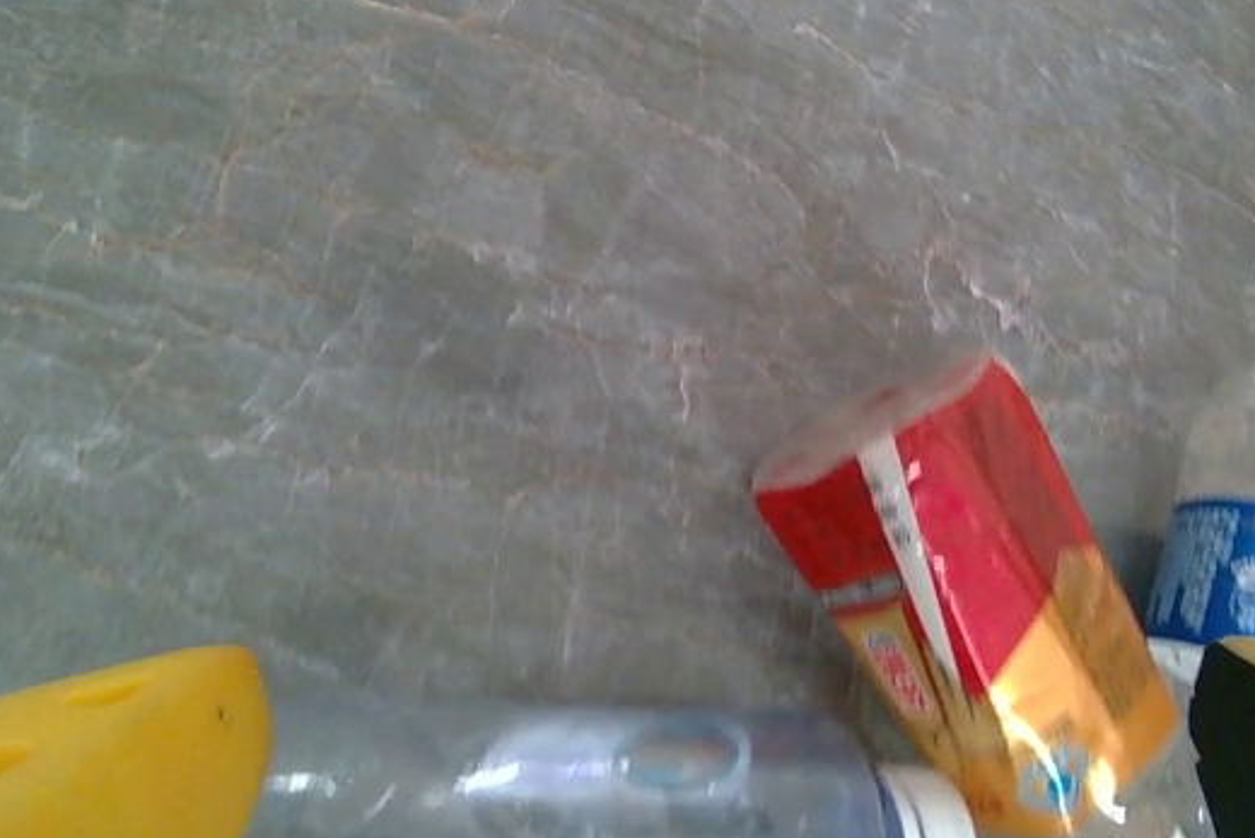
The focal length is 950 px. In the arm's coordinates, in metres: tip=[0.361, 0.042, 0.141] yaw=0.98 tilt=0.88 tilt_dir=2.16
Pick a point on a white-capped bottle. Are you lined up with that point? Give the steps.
White-capped bottle: at (471, 810)
Spot straight below the gripper: (477, 686)
Offset right in the picture ≈ 0.000 m
Offset up in the picture ≈ -0.024 m
Picture right, in the arm's axes = (cos(yaw), sin(yaw)) = (cos(0.98), sin(0.98)) = (0.557, 0.830)
Picture up, in the arm's axes = (-sin(yaw), cos(yaw)) = (-0.830, 0.557)
Move = offset right · picture right + offset up · picture up = 0.000 · (0.557, 0.830) + (-0.024) · (-0.830, 0.557) = (0.020, -0.013) m
Target = tip + move = (0.361, 0.042) + (0.020, -0.013) = (0.381, 0.029) m
Distance to move = √(0.020² + (-0.013)²) = 0.024 m
Lined up (within 0.02 m)? 0.024 ≥ 0.02, so no
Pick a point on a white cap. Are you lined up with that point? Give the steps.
White cap: at (932, 815)
Spot straight below the gripper: (477, 686)
Offset right in the picture ≈ 0.086 m
Offset up in the picture ≈ -0.024 m
Picture right, in the arm's axes = (cos(yaw), sin(yaw)) = (cos(0.98), sin(0.98)) = (0.557, 0.830)
Picture up, in the arm's axes = (-sin(yaw), cos(yaw)) = (-0.830, 0.557)
Move = offset right · picture right + offset up · picture up = 0.086 · (0.557, 0.830) + (-0.024) · (-0.830, 0.557) = (0.068, 0.058) m
Target = tip + move = (0.361, 0.042) + (0.068, 0.058) = (0.429, 0.100) m
Distance to move = √(0.068² + 0.058²) = 0.089 m
Lined up (within 0.02 m)? 0.089 ≥ 0.02, so no
